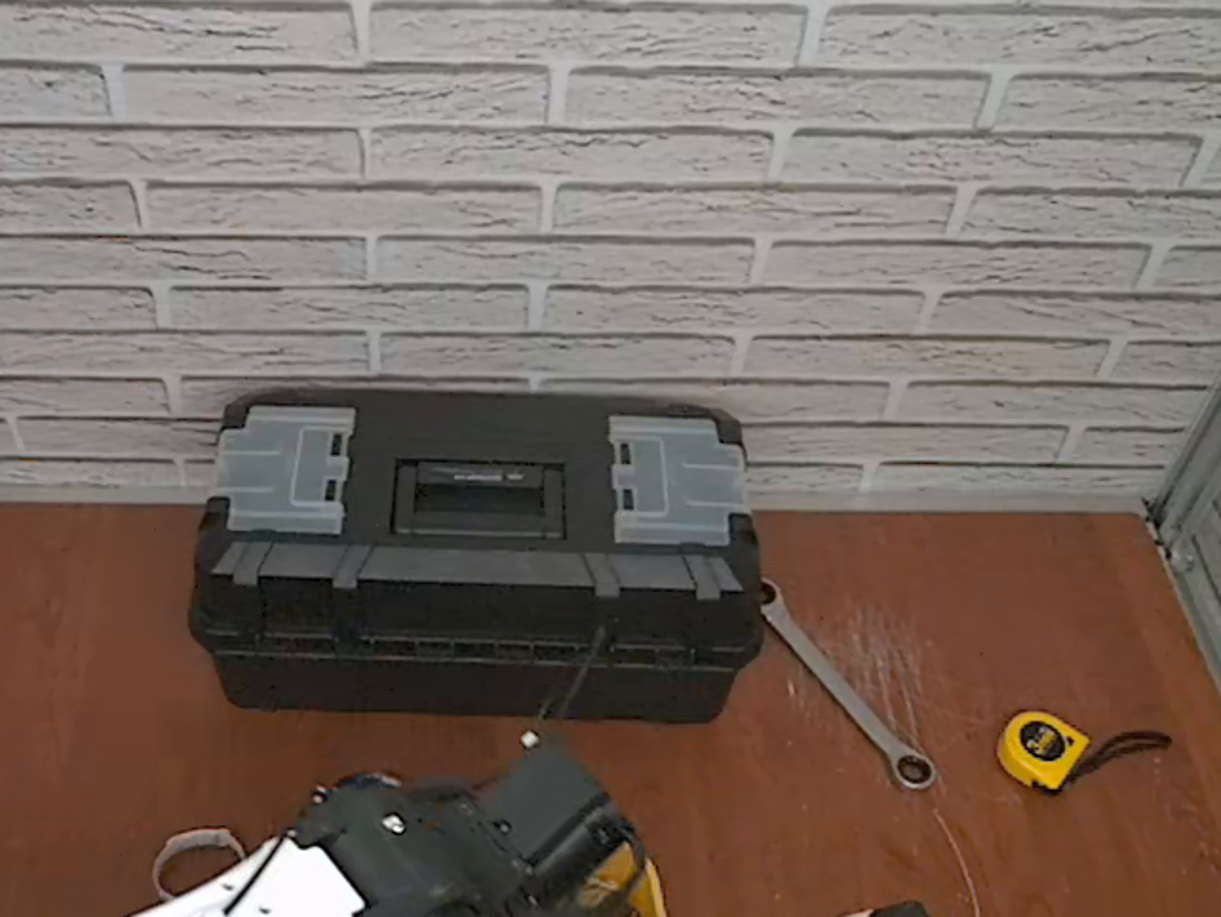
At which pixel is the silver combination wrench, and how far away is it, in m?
(911, 769), 1.054 m
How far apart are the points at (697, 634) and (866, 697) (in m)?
0.207
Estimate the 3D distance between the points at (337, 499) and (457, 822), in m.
0.413
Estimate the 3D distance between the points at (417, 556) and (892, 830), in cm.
40.9
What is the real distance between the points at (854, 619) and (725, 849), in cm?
25.9
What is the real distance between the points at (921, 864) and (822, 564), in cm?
30.0
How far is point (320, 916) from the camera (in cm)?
53.3
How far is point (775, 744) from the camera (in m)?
1.072
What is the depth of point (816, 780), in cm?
105.3
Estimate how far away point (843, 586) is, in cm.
117.4
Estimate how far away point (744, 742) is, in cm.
107.2
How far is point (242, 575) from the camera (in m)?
0.960
